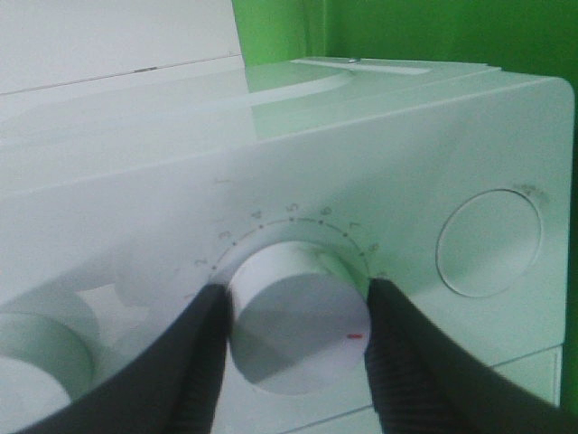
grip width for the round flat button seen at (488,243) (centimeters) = 3
